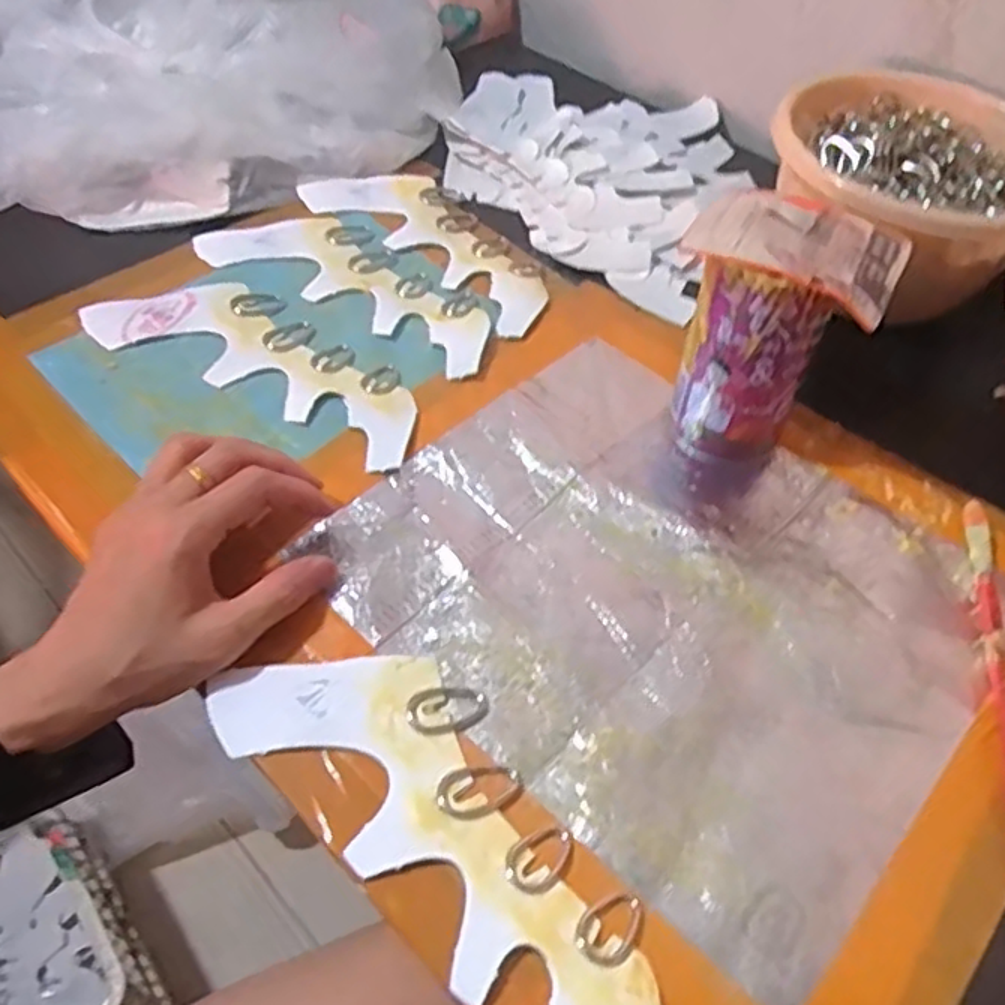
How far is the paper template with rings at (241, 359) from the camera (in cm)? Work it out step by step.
Edges: (83, 308), (404, 458)
Physical size: about 21.0 cm
Apparent size = sqrt((404 - 83)^2 + (458 - 308)^2) = 354 px
Focal length: about 840 px
Distance = focal length * physical size / apparent size = 840 * 21.0 / 354 = 49.8 cm
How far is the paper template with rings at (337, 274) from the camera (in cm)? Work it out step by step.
Edges: (193, 238), (477, 373)
Physical size: about 20.8 cm
Apparent size = sqrt((477 - 193)^2 + (373 - 238)^2) = 314 px
Distance = focal length * physical size / apparent size = 840 * 20.8 / 314 = 55.6 cm
